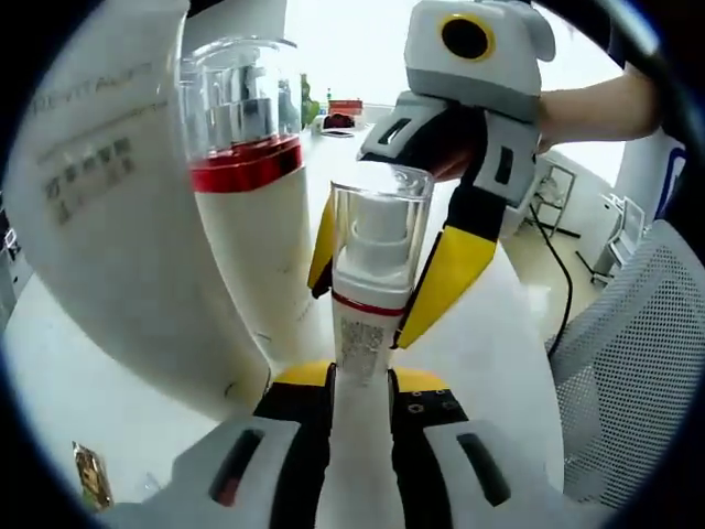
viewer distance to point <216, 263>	6.2 cm
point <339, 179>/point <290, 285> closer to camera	Point <339, 179>
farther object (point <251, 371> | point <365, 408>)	Point <365, 408>
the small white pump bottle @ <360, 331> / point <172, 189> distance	7.6 cm
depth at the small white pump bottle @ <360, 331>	8.4 cm
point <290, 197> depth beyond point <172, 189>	3.4 cm
